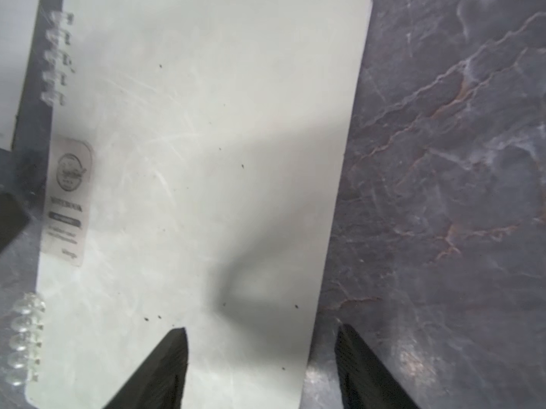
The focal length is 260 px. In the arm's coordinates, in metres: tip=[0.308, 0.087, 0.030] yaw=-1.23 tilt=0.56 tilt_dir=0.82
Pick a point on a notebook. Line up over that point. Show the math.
Notebook: pixel (201, 78)
Going straight down, the gripper lands at: (276, 325)
Gap right in the picture ≈ -0.035 m
Gap up in the picture ≈ 0.107 m
Picture right, in the arm's axes = (cos(yaw), sin(yaw)) = (cos(-1.23), sin(-1.23)) = (0.334, -0.942)
Picture up, in the arm's axes = (-sin(yaw), cos(yaw)) = (0.942, 0.334)
Move = gap right * picture right + gap up * picture up = -0.035 * (0.334, -0.942) + 0.107 * (0.942, 0.334) = (0.089, 0.069) m
Target = tip + move = (0.308, 0.087) + (0.089, 0.069) = (0.397, 0.156) m
Length of the move = sqrt(0.089^2 + 0.069^2) = 0.113 m
Lined up to begin with (within 0.02 m)? 0.113 >= 0.02, so no
